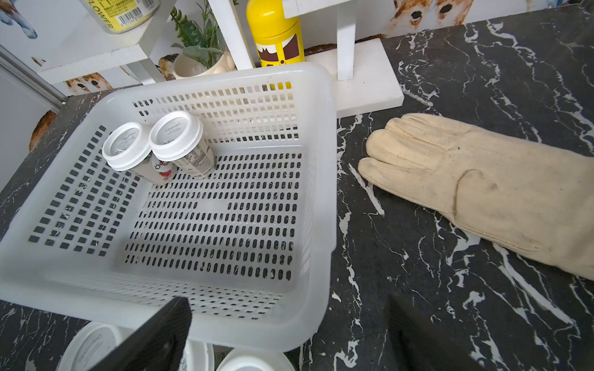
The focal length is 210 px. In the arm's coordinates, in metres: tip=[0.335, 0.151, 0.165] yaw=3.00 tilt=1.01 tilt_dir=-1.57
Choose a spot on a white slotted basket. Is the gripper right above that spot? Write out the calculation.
White slotted basket: pixel (112, 244)
Where the gripper would land: (304, 310)
Offset right in the picture ≈ -0.291 m
Offset up in the picture ≈ 0.081 m
Picture right, in the arm's axes = (cos(yaw), sin(yaw)) = (cos(3.00), sin(3.00)) = (-0.990, 0.141)
Picture up, in the arm's axes = (-sin(yaw), cos(yaw)) = (-0.141, -0.990)
Move = offset right × picture right + offset up × picture up = -0.291 × (-0.990, 0.141) + 0.081 × (-0.141, -0.990) = (0.277, -0.121) m
Goal = tip + move = (0.335, 0.151) + (0.277, -0.121) = (0.612, 0.030) m
Length of the move = √(0.277² + (-0.121)²) = 0.302 m
Lined up (within 0.02 m)? 0.302 ≥ 0.02, so no
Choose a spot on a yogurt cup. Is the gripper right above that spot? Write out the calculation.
Yogurt cup: pixel (176, 138)
Where the gripper would land: (304, 310)
Offset right in the picture ≈ -0.157 m
Offset up in the picture ≈ 0.177 m
Picture right, in the arm's axes = (cos(yaw), sin(yaw)) = (cos(3.00), sin(3.00)) = (-0.990, 0.141)
Picture up, in the arm's axes = (-sin(yaw), cos(yaw)) = (-0.141, -0.990)
Move = offset right × picture right + offset up × picture up = -0.157 × (-0.990, 0.141) + 0.177 × (-0.141, -0.990) = (0.130, -0.197) m
Goal = tip + move = (0.335, 0.151) + (0.130, -0.197) = (0.465, -0.046) m
Length of the move = √(0.130² + (-0.197)²) = 0.236 m
Lined up (within 0.02 m)? 0.236 ≥ 0.02, so no
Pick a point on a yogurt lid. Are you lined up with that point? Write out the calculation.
Yogurt lid: pixel (126, 147)
Where the gripper would land: (304, 310)
Offset right in the picture ≈ -0.249 m
Offset up in the picture ≈ 0.189 m
Picture right, in the arm's axes = (cos(yaw), sin(yaw)) = (cos(3.00), sin(3.00)) = (-0.990, 0.141)
Picture up, in the arm's axes = (-sin(yaw), cos(yaw)) = (-0.141, -0.990)
Move = offset right × picture right + offset up × picture up = -0.249 × (-0.990, 0.141) + 0.189 × (-0.141, -0.990) = (0.220, -0.222) m
Goal = tip + move = (0.335, 0.151) + (0.220, -0.222) = (0.555, -0.071) m
Length of the move = √(0.220² + (-0.222)²) = 0.313 m
Lined up (within 0.02 m)? 0.313 ≥ 0.02, so no
